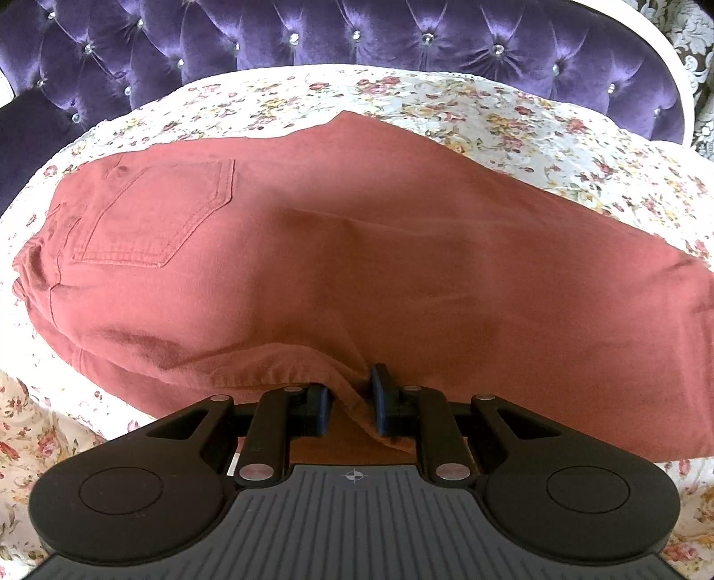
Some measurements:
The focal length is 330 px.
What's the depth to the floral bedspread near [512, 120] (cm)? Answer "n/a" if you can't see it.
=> 29.9 cm.
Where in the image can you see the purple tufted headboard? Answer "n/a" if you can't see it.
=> [312, 40]
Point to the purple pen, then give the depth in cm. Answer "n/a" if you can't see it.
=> n/a
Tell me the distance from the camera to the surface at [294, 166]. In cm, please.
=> 21.1 cm.
